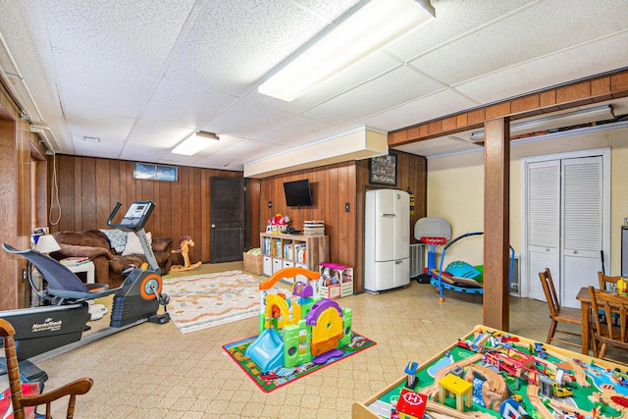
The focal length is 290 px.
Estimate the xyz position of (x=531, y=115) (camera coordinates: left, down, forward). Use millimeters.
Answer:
(-2130, -923, 2863)

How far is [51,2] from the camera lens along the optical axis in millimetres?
1515

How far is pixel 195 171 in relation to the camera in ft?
23.2

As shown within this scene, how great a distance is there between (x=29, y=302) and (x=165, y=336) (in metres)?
1.86

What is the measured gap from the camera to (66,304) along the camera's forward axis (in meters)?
2.76

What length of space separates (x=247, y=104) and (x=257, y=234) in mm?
5166

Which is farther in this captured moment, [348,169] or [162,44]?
[348,169]

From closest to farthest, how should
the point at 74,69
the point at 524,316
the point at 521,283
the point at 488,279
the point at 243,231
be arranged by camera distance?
the point at 74,69, the point at 488,279, the point at 524,316, the point at 521,283, the point at 243,231

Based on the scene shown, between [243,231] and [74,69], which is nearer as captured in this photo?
[74,69]

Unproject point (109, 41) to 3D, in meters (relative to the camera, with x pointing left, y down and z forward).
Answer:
(1.32, -1.08, 1.88)

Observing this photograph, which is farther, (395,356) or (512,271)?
(512,271)

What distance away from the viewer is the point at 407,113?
331 centimetres

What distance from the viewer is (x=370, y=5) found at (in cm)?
152

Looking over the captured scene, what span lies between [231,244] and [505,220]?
6.10 m

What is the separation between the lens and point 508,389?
1379mm

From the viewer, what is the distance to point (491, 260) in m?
3.00

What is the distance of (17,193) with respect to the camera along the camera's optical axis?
9.39 ft

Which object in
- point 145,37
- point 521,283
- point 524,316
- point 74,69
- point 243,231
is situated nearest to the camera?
point 145,37

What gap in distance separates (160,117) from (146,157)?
3050 millimetres

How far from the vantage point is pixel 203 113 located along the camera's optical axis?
3277mm

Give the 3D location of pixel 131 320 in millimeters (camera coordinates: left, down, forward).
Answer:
(2026, 1234, 3252)

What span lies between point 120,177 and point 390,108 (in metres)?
5.83

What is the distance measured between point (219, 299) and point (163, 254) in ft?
8.22
